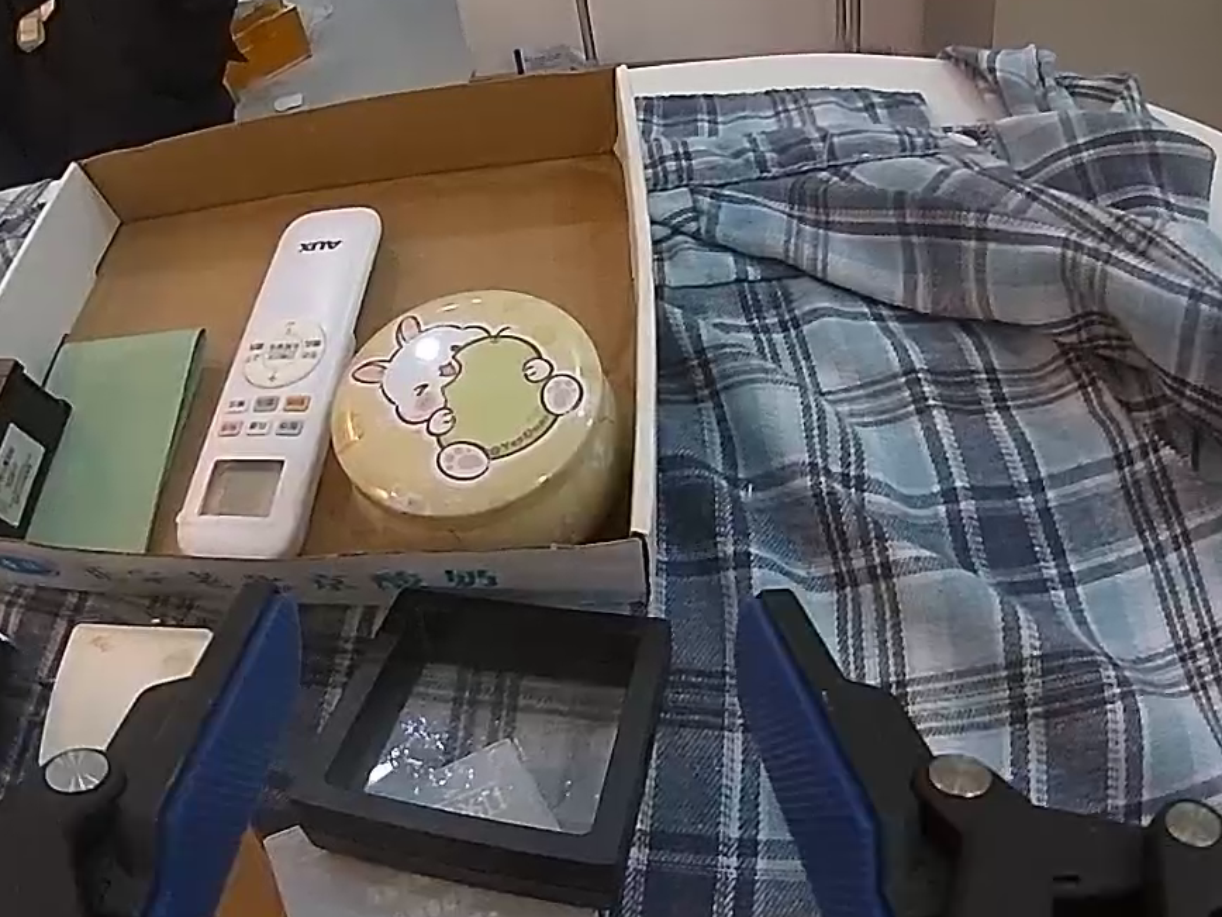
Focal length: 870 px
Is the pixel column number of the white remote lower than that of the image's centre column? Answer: yes
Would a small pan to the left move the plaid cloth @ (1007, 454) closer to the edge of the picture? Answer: yes
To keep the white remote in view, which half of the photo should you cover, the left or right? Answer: right
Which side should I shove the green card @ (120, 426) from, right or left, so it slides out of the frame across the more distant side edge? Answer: left
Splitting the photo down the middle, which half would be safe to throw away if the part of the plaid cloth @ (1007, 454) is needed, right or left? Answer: left
